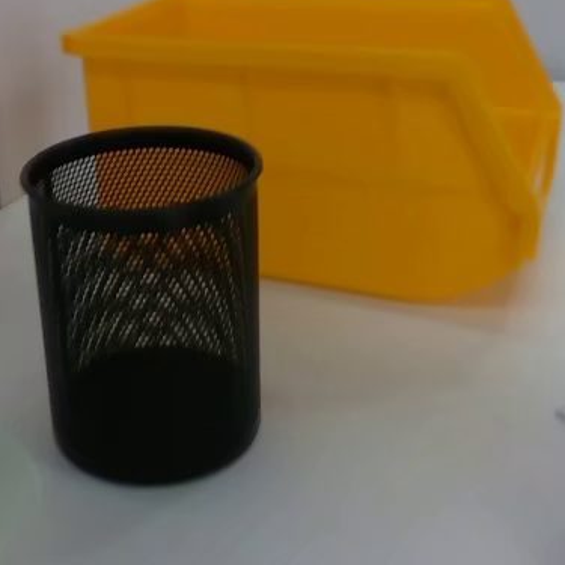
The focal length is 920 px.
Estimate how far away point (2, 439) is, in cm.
26.6
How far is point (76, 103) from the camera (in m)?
0.606
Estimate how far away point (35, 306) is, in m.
0.440
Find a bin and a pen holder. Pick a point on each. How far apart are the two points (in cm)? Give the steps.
Bin: pixel (332, 130), depth ≈ 39.6 cm
Pen holder: pixel (145, 302), depth ≈ 29.2 cm
Difference in the image plane ≈ 10.1 cm
Depth difference = 39.6 - 29.2 = 10.4 cm
Straight-line distance = sqrt(difference in the image plane^2 + depth difference^2) = sqrt(10.1^2 + 10.4^2) = 14.5 cm
